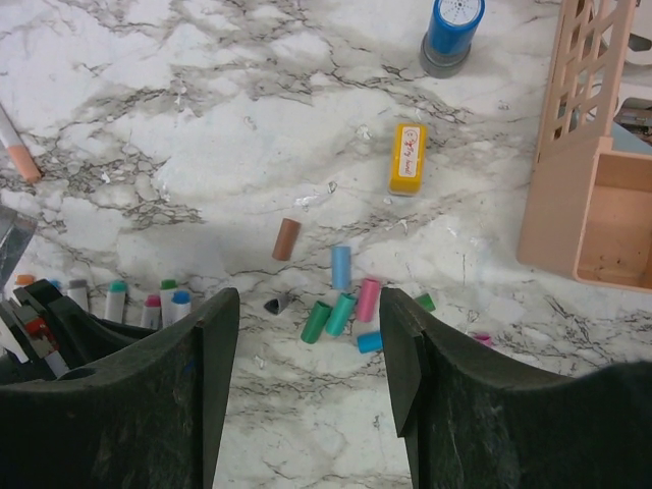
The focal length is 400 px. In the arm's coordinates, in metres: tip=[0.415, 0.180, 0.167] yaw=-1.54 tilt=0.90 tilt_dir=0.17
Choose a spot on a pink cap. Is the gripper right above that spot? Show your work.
Pink cap: pixel (370, 290)
Going straight down, the gripper lands at: (347, 272)
Error right in the picture ≈ 0.016 m
Error up in the picture ≈ -0.012 m
Picture right, in the arm's axes = (cos(yaw), sin(yaw)) = (cos(-1.54), sin(-1.54)) = (0.031, -1.000)
Picture up, in the arm's axes = (-sin(yaw), cos(yaw)) = (1.000, 0.031)
Move = error right * picture right + error up * picture up = 0.016 * (0.031, -1.000) + (-0.012) * (1.000, 0.031) = (-0.012, -0.016) m
Goal = tip + move = (0.415, 0.180) + (-0.012, -0.016) = (0.403, 0.164) m
Distance to move = sqrt((-0.012)^2 + (-0.016)^2) = 0.02000 m
Lined up (within 0.02 m)? 0.02000 >= 0.02, so no
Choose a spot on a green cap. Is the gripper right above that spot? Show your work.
Green cap: pixel (320, 313)
Going straight down, the gripper lands at: (347, 272)
Error right in the picture ≈ -0.020 m
Error up in the picture ≈ -0.029 m
Picture right, in the arm's axes = (cos(yaw), sin(yaw)) = (cos(-1.54), sin(-1.54)) = (0.031, -1.000)
Picture up, in the arm's axes = (-sin(yaw), cos(yaw)) = (1.000, 0.031)
Move = error right * picture right + error up * picture up = -0.020 * (0.031, -1.000) + (-0.029) * (1.000, 0.031) = (-0.030, 0.019) m
Goal = tip + move = (0.415, 0.180) + (-0.030, 0.019) = (0.385, 0.199) m
Distance to move = sqrt((-0.030)^2 + 0.019^2) = 0.036 m
Lined up (within 0.02 m)? 0.036 >= 0.02, so no
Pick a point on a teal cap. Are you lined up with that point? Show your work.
Teal cap: pixel (342, 311)
Going straight down, the gripper lands at: (347, 272)
Error right in the picture ≈ -0.004 m
Error up in the picture ≈ -0.027 m
Picture right, in the arm's axes = (cos(yaw), sin(yaw)) = (cos(-1.54), sin(-1.54)) = (0.031, -1.000)
Picture up, in the arm's axes = (-sin(yaw), cos(yaw)) = (1.000, 0.031)
Move = error right * picture right + error up * picture up = -0.004 * (0.031, -1.000) + (-0.027) * (1.000, 0.031) = (-0.027, 0.003) m
Goal = tip + move = (0.415, 0.180) + (-0.027, 0.003) = (0.388, 0.183) m
Distance to move = sqrt((-0.027)^2 + 0.003^2) = 0.027 m
Lined up (within 0.02 m)? 0.027 >= 0.02, so no
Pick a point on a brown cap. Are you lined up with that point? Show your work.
Brown cap: pixel (288, 233)
Going straight down, the gripper lands at: (347, 272)
Error right in the picture ≈ -0.043 m
Error up in the picture ≈ 0.028 m
Picture right, in the arm's axes = (cos(yaw), sin(yaw)) = (cos(-1.54), sin(-1.54)) = (0.031, -1.000)
Picture up, in the arm's axes = (-sin(yaw), cos(yaw)) = (1.000, 0.031)
Move = error right * picture right + error up * picture up = -0.043 * (0.031, -1.000) + 0.028 * (1.000, 0.031) = (0.027, 0.044) m
Goal = tip + move = (0.415, 0.180) + (0.027, 0.044) = (0.442, 0.224) m
Distance to move = sqrt(0.027^2 + 0.044^2) = 0.052 m
Lined up (within 0.02 m)? 0.052 >= 0.02, so no
